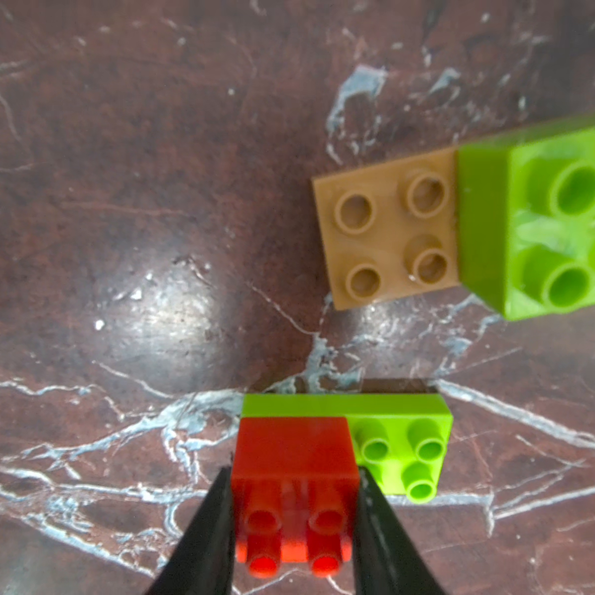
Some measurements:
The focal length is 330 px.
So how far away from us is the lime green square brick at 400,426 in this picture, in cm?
9.9 centimeters

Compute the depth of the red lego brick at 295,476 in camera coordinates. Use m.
0.081 meters

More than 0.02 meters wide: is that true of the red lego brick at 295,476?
yep

